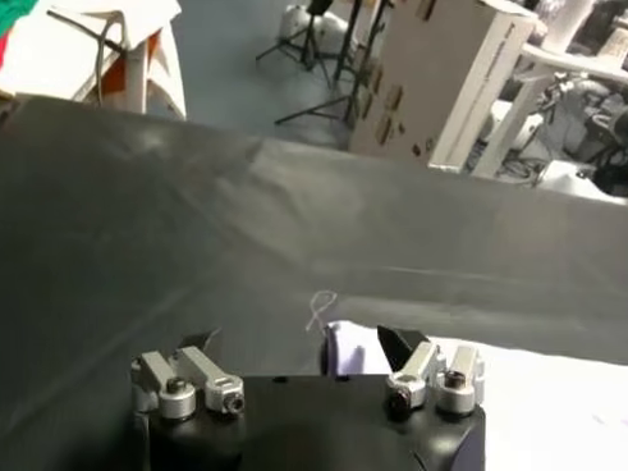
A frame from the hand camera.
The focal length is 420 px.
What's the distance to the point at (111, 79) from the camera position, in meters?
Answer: Its depth is about 0.879 meters.
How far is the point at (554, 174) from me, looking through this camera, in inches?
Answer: Estimated at 82.4 inches.
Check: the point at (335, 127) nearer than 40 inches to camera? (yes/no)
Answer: No
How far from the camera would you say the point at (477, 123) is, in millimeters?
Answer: I'd estimate 1205 millimeters.
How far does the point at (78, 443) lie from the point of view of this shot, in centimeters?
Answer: The depth is 16.8 centimeters.
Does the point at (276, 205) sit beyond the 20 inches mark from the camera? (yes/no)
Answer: No
